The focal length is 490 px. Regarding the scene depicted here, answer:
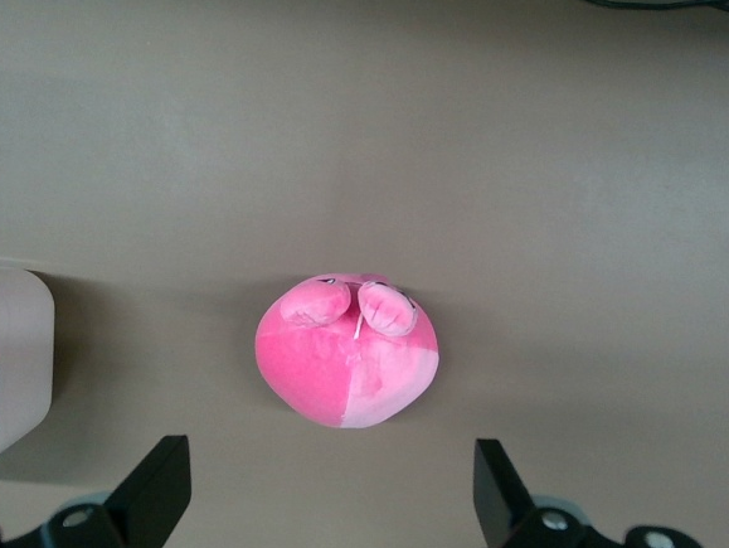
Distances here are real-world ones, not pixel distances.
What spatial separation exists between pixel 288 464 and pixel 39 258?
1.244 ft

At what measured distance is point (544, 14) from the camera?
53.7 centimetres

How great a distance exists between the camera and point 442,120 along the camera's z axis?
549mm

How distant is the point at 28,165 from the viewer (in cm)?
55.6

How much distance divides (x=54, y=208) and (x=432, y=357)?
18.09 inches

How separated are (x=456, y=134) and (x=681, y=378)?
1.298 ft

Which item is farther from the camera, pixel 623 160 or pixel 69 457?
pixel 69 457

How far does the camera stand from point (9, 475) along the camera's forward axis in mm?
590

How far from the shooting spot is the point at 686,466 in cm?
58.3

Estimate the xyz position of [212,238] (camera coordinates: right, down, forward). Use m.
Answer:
(-0.175, -0.041, 0.563)

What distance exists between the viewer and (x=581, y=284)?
56.4cm

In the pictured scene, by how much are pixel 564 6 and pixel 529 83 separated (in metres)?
0.092

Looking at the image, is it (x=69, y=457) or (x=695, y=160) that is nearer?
(x=695, y=160)

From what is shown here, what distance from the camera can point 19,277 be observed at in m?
0.522

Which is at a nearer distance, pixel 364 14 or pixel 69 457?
pixel 364 14

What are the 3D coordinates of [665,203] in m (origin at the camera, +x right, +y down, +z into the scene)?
(0.348, -0.082, 0.555)

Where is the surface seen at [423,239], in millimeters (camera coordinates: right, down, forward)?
(68, -39, 561)

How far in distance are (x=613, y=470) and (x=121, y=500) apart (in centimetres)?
62.1

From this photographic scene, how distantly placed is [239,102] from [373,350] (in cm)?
32.0

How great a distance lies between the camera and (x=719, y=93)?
0.543 metres

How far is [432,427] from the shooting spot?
58.1 centimetres
